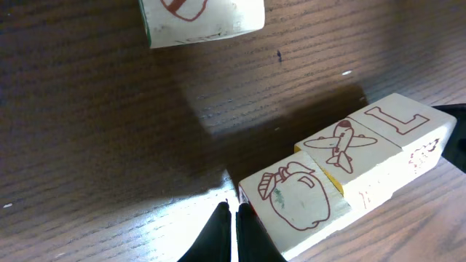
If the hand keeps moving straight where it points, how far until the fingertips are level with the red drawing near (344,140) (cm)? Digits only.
1.4
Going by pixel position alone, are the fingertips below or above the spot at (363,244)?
above
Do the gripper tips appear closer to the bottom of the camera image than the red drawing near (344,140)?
yes
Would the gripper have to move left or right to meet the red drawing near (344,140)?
right
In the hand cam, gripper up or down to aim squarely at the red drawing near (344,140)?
up
